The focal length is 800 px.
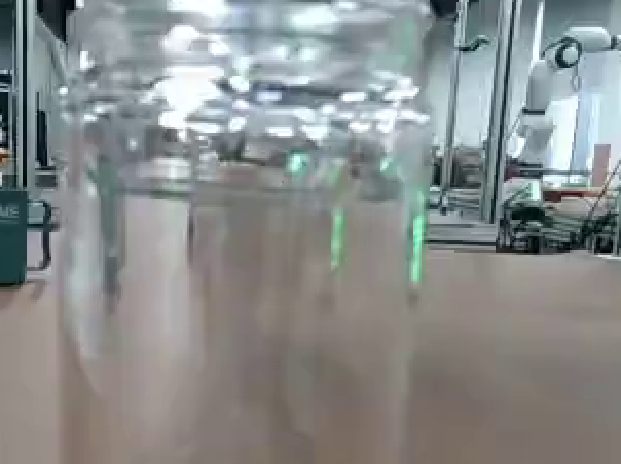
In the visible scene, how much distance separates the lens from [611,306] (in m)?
0.898

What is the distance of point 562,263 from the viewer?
4.338 feet

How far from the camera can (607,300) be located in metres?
0.947

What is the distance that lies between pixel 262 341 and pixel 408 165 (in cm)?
3.2

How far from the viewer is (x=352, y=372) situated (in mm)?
117

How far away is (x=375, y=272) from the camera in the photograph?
0.116m

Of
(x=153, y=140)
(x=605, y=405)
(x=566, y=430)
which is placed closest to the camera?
(x=153, y=140)

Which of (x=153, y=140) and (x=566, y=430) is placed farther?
(x=566, y=430)

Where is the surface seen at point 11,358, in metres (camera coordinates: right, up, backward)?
(-0.203, -0.085, -0.517)

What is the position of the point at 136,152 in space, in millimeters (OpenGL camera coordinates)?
(-24, 11, -108)

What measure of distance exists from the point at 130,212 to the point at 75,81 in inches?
0.82

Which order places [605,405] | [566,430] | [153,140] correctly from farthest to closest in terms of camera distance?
[605,405], [566,430], [153,140]

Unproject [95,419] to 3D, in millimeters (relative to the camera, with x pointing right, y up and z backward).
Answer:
(-32, -28, -115)

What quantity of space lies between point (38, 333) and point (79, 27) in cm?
52.2

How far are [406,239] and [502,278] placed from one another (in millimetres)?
993

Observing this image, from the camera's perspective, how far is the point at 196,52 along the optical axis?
0.108 meters

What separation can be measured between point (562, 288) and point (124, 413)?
972 mm

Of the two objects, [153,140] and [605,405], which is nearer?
[153,140]

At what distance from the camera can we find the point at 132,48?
109 millimetres

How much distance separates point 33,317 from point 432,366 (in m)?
0.330

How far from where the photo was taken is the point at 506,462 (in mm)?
391

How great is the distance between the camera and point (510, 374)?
0.573 m

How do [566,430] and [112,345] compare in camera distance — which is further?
[566,430]
